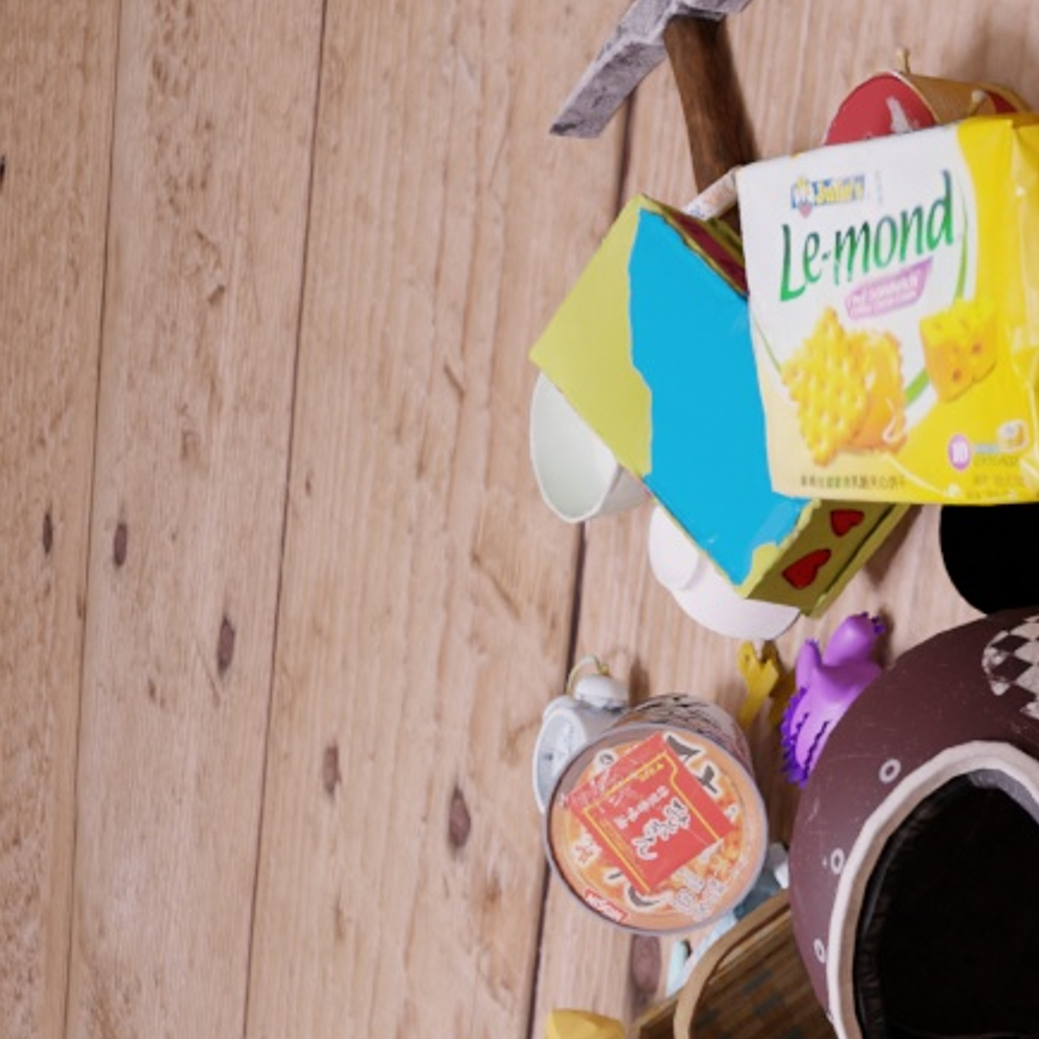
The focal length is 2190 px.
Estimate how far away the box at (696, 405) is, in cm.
118.2
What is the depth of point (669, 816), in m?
1.190
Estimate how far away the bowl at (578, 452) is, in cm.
136.7
